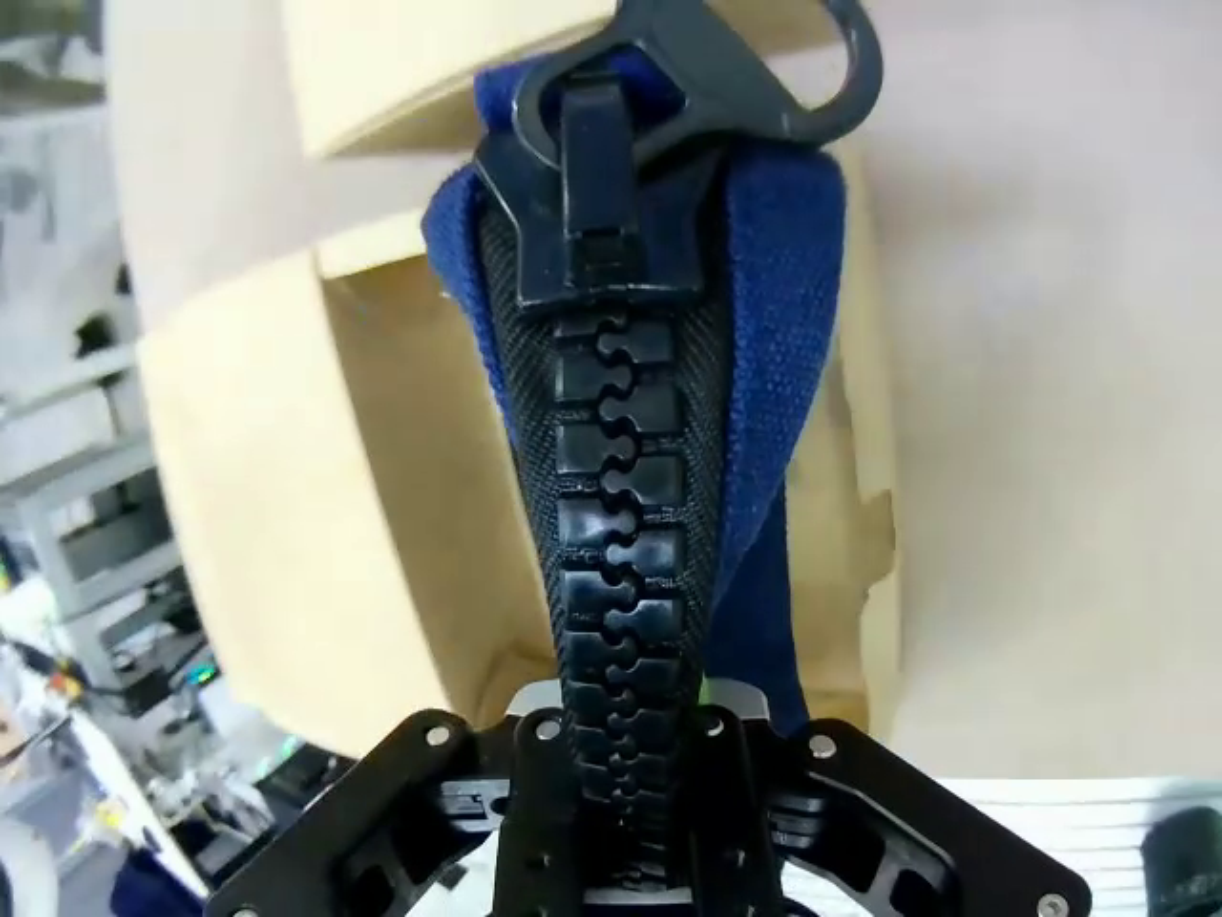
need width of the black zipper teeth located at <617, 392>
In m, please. around 0.013 m
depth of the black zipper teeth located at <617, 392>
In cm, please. around 7.5 cm
